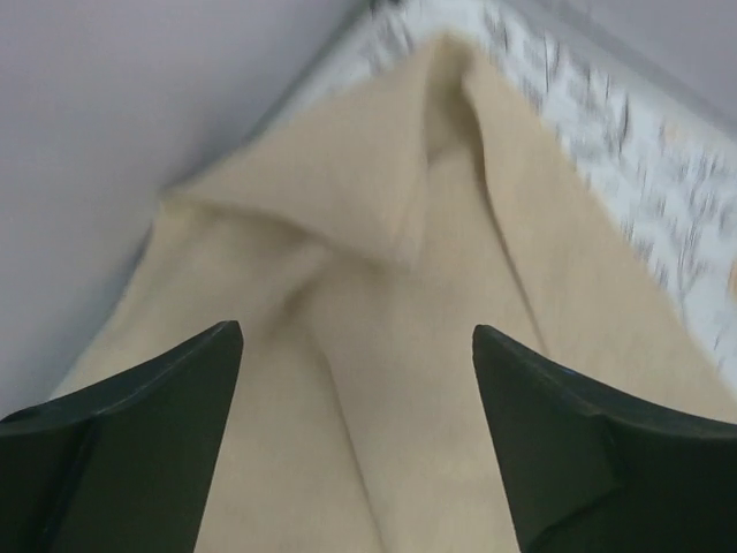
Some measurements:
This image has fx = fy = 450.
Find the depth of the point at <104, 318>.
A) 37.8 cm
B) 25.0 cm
B)

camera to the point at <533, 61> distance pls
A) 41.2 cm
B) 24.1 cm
B)

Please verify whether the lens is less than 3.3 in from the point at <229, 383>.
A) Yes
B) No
B)

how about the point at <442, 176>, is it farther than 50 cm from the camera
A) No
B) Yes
A)

